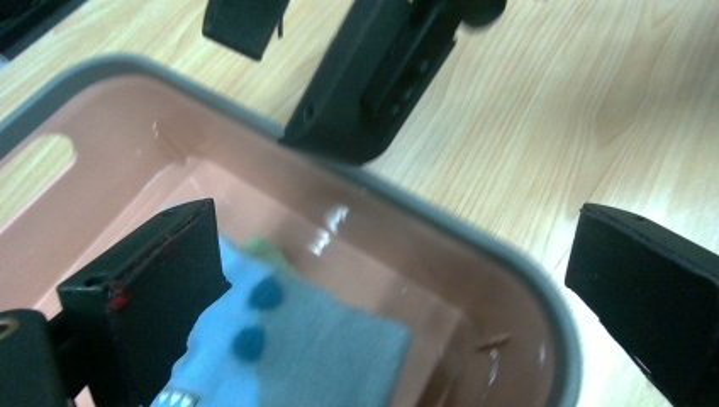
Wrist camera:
camera range to the point at 107,44: 33 centimetres
range the point at 502,136 to the point at 189,241: 23 centimetres
closer one (the point at 189,241, the point at 453,260): the point at 189,241
depth to the point at 502,136: 25 centimetres
